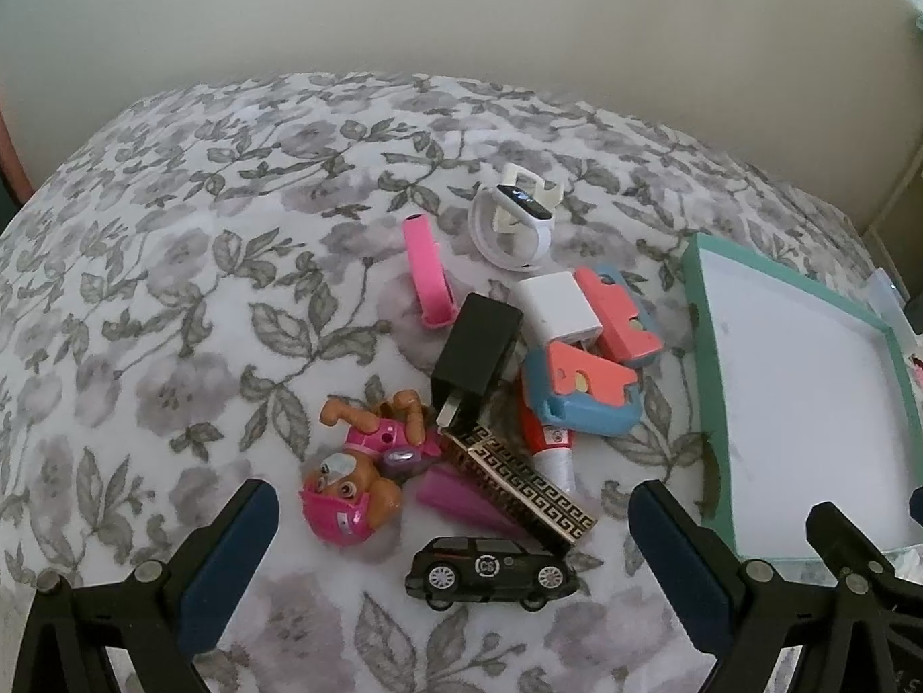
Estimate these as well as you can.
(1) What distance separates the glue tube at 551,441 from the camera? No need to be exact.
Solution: 19 cm.
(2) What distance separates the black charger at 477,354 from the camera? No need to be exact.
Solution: 19 cm.
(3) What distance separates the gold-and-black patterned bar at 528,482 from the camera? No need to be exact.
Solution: 18 cm.
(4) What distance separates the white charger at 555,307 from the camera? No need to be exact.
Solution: 23 cm.
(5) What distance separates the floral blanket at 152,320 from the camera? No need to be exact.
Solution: 24 cm.
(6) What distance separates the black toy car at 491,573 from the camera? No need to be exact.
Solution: 15 cm.
